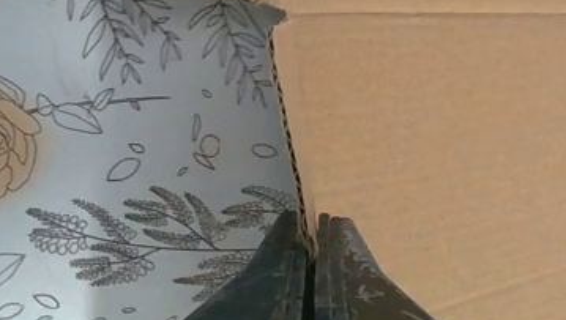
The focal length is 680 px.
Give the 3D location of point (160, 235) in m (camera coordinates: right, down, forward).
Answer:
(-0.031, 0.019, 0.177)

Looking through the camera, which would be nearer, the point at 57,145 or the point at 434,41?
the point at 57,145

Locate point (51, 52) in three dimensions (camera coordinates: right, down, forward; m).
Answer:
(-0.051, -0.024, 0.154)

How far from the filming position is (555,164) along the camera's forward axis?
0.725ft

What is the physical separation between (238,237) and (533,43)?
113 mm

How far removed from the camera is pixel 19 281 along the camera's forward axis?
16.2 cm

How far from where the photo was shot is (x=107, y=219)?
169mm

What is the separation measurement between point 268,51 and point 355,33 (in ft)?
0.086

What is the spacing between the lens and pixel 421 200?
0.194 metres

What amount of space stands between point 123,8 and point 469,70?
102 mm

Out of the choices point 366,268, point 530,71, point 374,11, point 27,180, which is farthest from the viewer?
point 530,71

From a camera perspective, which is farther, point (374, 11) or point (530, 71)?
point (530, 71)

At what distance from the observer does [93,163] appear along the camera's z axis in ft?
0.539

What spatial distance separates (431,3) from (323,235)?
0.316ft

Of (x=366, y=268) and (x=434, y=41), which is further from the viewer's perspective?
(x=434, y=41)

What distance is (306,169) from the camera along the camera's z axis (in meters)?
0.175

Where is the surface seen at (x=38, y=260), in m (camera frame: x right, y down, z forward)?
(-0.057, 0.023, 0.163)

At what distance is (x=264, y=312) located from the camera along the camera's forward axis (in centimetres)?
8.9

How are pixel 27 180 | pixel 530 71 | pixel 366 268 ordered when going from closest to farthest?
pixel 366 268, pixel 27 180, pixel 530 71

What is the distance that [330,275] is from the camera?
4.07 inches

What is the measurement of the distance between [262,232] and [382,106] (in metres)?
0.049

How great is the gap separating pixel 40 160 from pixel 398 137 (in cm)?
9.3

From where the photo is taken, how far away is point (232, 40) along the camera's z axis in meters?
0.176
